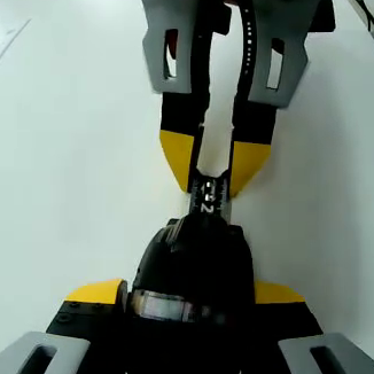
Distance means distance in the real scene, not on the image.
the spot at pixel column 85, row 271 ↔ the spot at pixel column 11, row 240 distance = 8 centimeters
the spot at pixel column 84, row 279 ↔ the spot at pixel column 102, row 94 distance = 17 centimeters
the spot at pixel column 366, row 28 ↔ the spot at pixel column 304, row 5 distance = 31 centimeters
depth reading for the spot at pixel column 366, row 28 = 23 centimeters
